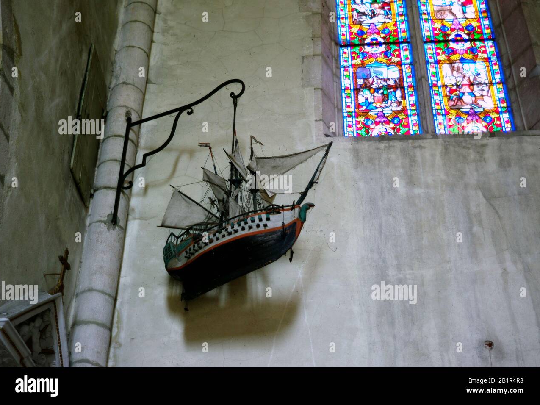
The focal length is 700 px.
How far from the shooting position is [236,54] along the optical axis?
6.33 m

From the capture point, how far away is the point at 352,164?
5637mm

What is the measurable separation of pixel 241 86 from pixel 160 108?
719mm

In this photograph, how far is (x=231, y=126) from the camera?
19.3ft

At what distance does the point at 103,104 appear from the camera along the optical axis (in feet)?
19.0

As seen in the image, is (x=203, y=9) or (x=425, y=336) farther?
(x=203, y=9)

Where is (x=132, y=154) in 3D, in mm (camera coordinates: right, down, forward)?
(-1107, -384, 5671)

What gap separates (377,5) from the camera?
6880 mm

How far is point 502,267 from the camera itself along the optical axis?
5115mm

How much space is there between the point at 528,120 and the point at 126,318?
3.69 m

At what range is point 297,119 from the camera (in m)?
5.91

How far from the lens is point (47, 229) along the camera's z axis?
4.49 m

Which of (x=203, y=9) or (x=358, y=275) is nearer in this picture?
(x=358, y=275)

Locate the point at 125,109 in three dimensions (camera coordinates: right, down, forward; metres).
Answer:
(-1.19, -0.76, 5.79)

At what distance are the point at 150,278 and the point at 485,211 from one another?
2.58 meters

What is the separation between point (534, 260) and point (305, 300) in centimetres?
170

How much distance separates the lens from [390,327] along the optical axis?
4899 millimetres

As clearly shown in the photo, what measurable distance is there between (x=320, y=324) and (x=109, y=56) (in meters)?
2.96

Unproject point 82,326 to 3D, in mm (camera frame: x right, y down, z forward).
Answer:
(-1280, 845, 4796)

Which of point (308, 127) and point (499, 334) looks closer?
point (499, 334)

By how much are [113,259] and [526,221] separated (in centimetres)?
309
